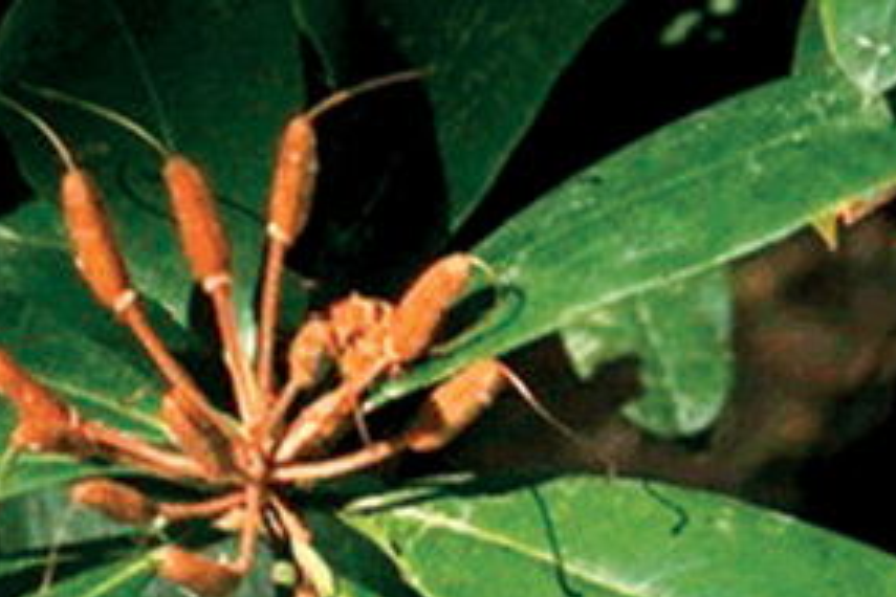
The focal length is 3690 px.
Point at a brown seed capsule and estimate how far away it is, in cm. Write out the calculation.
Pixel: (95, 240)
Endpoints: (70, 168), (121, 312)
Span in the image = √((121 − 70)² + (312 − 168)²) = 153 px
Real span ≈ 1.8 cm
Distance from the camera = focal length × real span ÷ span in the image = 3690 × 1.8 ÷ 153 = 43.4 cm
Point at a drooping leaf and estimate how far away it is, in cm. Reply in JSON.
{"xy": [759, 180], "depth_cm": 43.0}
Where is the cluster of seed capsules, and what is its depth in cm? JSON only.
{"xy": [262, 391], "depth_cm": 44.9}
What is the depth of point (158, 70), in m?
0.471
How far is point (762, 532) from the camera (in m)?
0.432
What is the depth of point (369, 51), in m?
0.482
